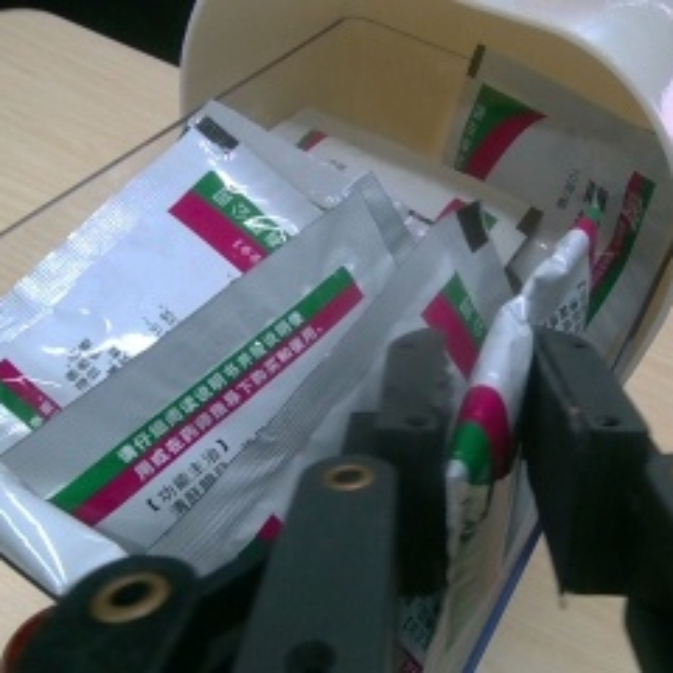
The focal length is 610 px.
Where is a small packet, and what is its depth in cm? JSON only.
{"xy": [130, 455], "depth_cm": 8.9}
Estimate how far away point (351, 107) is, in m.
0.196
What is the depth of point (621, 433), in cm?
7.1
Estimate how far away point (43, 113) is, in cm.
45.0
